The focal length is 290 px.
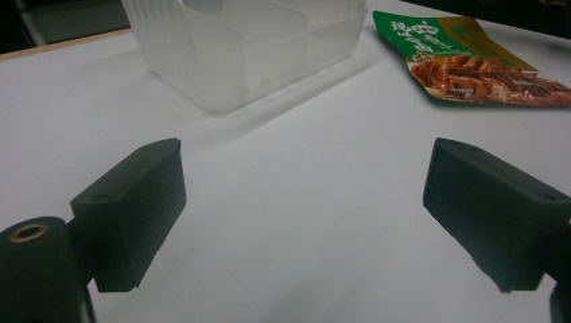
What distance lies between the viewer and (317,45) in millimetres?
291

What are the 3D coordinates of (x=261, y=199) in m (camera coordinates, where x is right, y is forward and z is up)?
(-0.015, 0.187, -0.024)

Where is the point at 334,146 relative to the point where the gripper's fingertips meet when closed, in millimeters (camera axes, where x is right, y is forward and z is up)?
(29, 122, 14)

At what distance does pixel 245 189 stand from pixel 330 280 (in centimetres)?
7.9

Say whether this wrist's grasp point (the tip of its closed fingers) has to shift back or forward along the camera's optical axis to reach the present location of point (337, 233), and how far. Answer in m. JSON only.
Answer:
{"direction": "forward", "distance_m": 0.059}

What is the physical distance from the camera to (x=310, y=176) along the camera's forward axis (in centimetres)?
20.6

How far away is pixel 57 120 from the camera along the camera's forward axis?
0.779ft

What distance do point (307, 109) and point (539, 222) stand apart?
220 millimetres

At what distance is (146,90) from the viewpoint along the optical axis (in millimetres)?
281

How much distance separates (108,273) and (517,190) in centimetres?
9.3

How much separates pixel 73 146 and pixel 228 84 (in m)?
0.12

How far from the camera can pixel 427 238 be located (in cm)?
17.2

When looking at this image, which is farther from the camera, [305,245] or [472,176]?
[305,245]

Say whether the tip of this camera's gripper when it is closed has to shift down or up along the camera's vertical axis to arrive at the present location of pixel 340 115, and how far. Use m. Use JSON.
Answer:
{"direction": "up", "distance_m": 0.045}

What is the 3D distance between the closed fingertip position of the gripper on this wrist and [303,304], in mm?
72

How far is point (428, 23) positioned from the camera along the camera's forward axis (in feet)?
1.41

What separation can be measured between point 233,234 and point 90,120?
169 millimetres

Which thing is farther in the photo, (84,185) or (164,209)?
(84,185)

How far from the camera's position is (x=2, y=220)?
0.538 ft

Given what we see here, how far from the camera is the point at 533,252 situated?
0.06m

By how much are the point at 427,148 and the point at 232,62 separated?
171 mm

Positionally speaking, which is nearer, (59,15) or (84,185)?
(84,185)

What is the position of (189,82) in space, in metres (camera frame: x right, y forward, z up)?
(-0.085, 0.257, 0.070)

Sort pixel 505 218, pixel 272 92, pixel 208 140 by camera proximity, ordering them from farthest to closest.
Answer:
pixel 272 92 > pixel 208 140 > pixel 505 218

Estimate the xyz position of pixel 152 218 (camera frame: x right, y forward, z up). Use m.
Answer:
(-0.034, 0.075, -0.015)

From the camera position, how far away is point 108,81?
0.29 meters

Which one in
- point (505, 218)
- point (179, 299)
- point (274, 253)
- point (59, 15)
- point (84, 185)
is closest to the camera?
point (505, 218)
